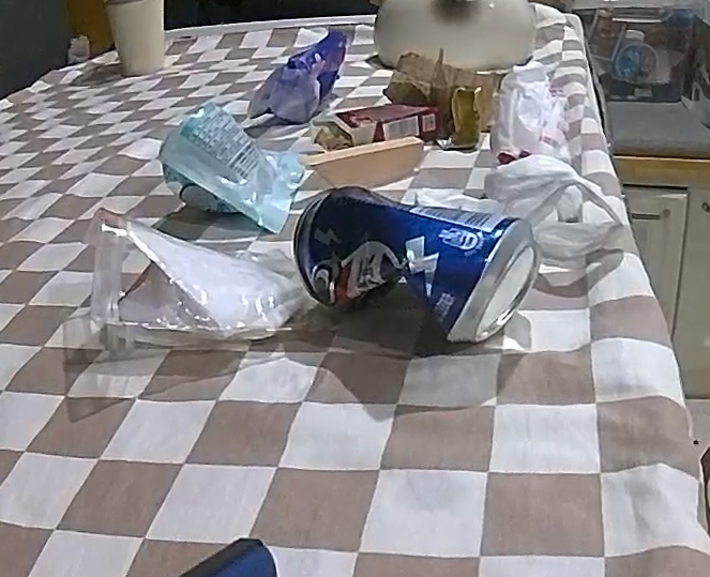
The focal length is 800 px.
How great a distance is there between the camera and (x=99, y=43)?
198.6 centimetres

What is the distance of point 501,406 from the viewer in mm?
307

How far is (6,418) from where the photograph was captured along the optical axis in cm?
34.0

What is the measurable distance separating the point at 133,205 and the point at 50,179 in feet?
0.424

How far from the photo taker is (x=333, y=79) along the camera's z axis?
0.731 meters

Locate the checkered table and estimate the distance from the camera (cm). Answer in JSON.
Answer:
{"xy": [8, 438], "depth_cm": 32.6}

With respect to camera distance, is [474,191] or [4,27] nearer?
[474,191]

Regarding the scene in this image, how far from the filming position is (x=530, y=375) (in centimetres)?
32.3

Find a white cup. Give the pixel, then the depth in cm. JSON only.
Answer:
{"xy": [136, 31], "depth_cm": 96.2}

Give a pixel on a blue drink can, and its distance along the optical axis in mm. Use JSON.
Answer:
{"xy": [420, 258], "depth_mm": 316}

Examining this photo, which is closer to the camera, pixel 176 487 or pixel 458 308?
pixel 176 487

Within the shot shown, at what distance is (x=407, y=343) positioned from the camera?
35.8cm

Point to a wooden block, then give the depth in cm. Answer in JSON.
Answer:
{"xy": [372, 160], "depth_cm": 53.9}

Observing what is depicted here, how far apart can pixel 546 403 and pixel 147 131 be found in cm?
55.2

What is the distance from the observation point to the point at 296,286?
39.3 centimetres

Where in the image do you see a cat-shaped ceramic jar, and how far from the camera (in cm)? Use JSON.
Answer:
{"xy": [452, 15], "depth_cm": 81.4}

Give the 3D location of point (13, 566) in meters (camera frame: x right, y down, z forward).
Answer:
(-0.127, 0.094, 0.257)

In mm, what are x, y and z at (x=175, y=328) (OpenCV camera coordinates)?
(-83, 17, 361)

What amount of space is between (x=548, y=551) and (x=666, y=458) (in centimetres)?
6.2

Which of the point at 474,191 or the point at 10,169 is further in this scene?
the point at 10,169

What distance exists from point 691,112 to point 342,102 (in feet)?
2.962

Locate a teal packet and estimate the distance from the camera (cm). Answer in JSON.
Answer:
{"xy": [227, 165], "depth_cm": 49.6}

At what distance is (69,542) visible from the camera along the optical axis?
0.873 ft
